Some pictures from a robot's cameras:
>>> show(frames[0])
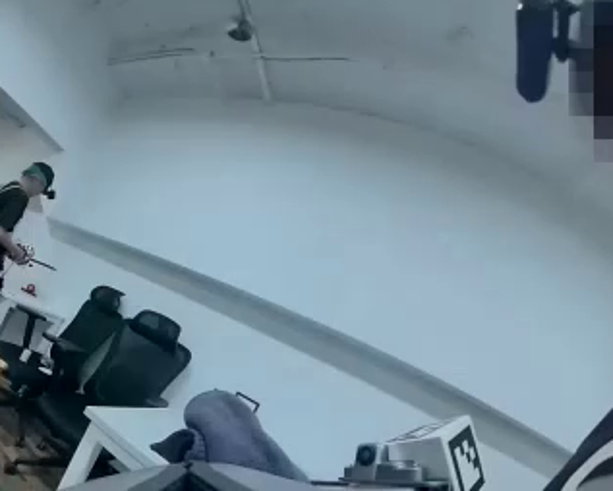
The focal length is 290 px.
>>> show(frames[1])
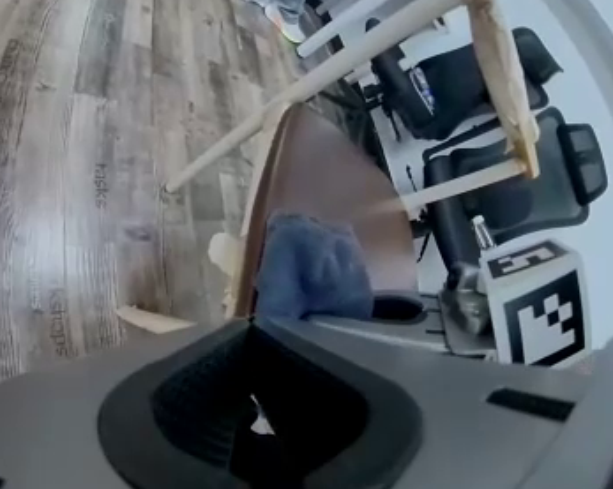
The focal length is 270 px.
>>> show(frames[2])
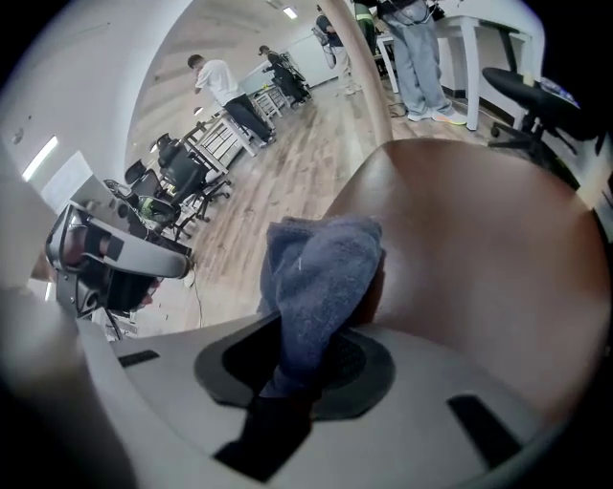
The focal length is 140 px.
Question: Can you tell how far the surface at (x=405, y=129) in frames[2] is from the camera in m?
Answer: roughly 0.72 meters

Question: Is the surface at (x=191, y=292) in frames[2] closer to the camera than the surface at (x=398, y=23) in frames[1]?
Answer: no

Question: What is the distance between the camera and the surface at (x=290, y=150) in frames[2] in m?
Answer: roughly 1.36 meters

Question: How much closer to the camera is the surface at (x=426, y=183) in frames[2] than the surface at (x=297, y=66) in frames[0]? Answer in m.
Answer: 2.03 meters

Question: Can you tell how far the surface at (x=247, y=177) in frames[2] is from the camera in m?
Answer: roughly 1.58 meters

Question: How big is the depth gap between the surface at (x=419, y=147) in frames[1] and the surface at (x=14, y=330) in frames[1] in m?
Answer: roughly 1.09 meters

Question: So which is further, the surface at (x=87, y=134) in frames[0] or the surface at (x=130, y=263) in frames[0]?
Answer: the surface at (x=87, y=134) in frames[0]

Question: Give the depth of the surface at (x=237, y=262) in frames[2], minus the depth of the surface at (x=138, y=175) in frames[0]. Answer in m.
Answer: -1.20 meters

